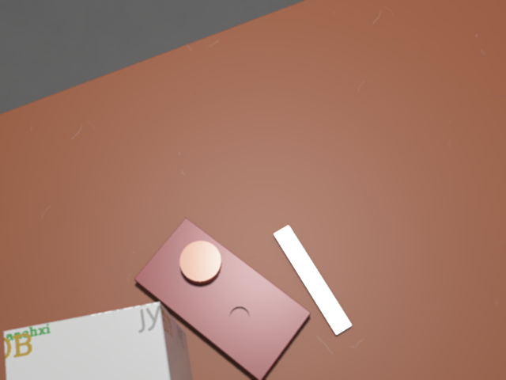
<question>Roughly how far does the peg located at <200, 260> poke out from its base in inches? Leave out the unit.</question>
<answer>0.4</answer>
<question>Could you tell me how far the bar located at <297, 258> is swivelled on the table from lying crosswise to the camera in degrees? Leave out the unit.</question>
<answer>60</answer>
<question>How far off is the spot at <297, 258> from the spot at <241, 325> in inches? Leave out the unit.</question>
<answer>3.1</answer>
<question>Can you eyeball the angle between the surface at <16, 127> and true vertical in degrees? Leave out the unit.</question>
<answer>90</answer>
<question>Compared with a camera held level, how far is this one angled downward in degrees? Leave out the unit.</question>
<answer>70</answer>
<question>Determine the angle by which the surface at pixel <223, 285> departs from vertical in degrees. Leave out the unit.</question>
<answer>90</answer>
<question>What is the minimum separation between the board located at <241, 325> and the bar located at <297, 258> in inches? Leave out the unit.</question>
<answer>0.4</answer>
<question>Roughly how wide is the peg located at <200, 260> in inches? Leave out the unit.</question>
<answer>1.4</answer>
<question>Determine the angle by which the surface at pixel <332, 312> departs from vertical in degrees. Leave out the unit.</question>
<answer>90</answer>
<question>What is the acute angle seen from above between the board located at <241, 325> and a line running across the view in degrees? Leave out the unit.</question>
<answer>38</answer>
